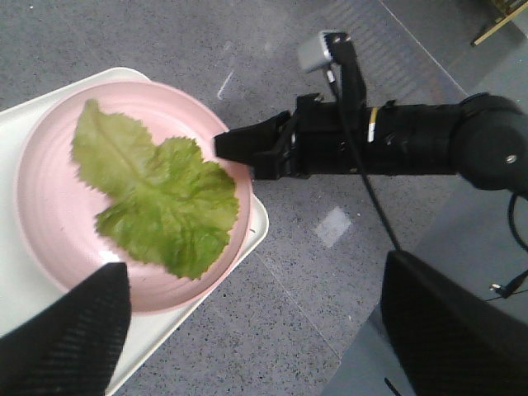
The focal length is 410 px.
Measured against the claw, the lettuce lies left.
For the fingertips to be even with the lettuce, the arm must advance 23 cm.
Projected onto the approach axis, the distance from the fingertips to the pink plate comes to 23 cm.
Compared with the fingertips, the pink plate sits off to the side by 17 cm to the left.
